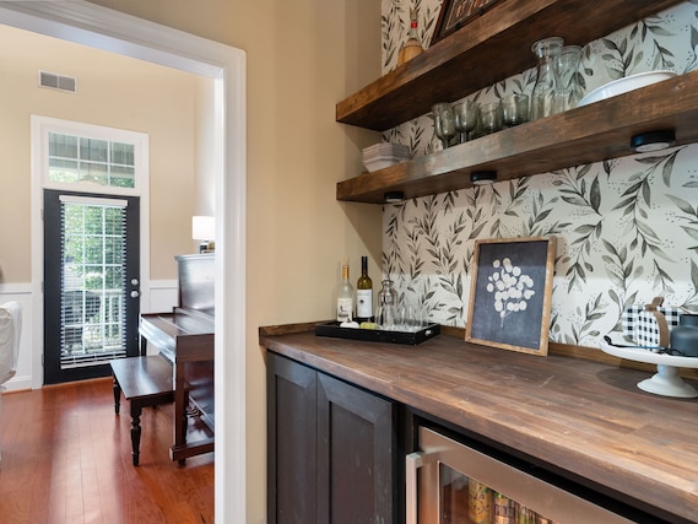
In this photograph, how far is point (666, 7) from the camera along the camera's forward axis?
1.08 m

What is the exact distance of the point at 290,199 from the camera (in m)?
1.73

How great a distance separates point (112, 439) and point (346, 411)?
2.43m

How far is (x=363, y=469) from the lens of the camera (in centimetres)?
113

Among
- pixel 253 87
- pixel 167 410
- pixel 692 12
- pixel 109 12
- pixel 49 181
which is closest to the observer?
pixel 692 12

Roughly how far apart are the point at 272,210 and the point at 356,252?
0.49 metres

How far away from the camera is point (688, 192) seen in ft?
3.43

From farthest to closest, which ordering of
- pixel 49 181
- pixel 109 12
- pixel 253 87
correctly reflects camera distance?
pixel 49 181 → pixel 253 87 → pixel 109 12

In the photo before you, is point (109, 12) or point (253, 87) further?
point (253, 87)

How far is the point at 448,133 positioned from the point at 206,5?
41.8 inches

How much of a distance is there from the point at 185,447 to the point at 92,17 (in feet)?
7.44

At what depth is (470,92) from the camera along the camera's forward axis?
159cm

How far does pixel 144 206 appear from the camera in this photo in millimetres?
4516

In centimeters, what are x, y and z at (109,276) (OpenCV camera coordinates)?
(-266, 16, 435)

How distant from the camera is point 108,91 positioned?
4349 millimetres

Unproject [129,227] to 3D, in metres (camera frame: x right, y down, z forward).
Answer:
(-2.49, -0.39, 4.43)

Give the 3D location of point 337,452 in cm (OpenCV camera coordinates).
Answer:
(-3, 59, 123)

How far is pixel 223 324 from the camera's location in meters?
1.55

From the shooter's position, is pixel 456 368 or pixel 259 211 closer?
pixel 456 368

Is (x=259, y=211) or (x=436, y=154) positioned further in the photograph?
(x=259, y=211)

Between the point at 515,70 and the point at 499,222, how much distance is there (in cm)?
55

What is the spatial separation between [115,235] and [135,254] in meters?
0.29

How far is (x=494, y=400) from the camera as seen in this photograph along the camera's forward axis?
878mm
